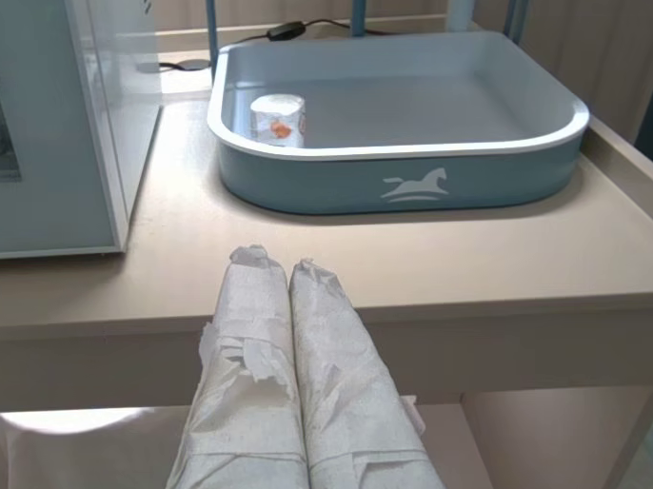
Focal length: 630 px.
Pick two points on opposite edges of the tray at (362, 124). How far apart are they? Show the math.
Real size ≈ 32.9 cm
Endpoints: (213, 132), (588, 113)
Size in the image = √((588 - 213)² + (132 - 113)²) = 375 px
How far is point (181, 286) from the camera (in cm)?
47.8
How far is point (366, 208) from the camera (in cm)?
54.1
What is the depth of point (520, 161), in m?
0.512
